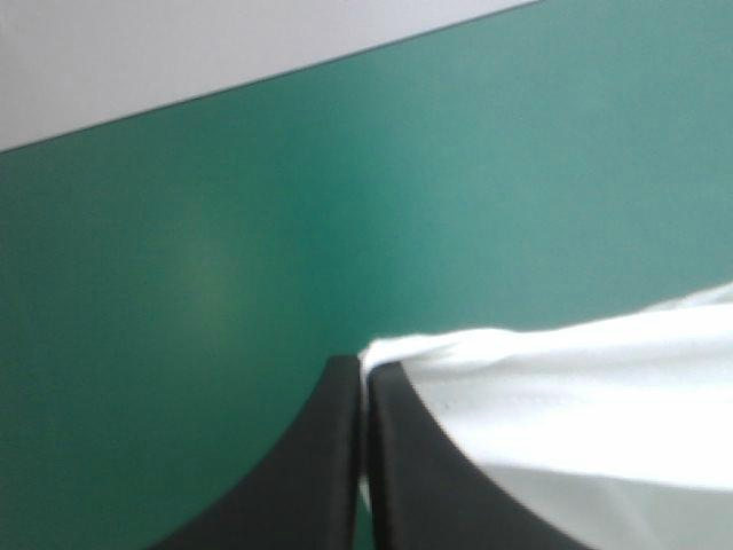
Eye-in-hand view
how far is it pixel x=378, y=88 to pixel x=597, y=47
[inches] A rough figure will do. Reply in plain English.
The vector from pixel x=378, y=88 to pixel x=597, y=47 has a length of 5 inches.
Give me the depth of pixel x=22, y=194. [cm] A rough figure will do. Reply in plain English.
Along the camera's viewing axis, pixel x=22, y=194 is 39 centimetres out.
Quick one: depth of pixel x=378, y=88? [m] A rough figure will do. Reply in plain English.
Pixel x=378, y=88 lies at roughly 0.35 metres from the camera.
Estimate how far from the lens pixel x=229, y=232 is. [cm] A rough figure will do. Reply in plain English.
The distance between the lens and pixel x=229, y=232 is 34 centimetres.
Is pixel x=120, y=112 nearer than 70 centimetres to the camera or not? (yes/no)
yes
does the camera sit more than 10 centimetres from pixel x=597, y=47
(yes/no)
yes
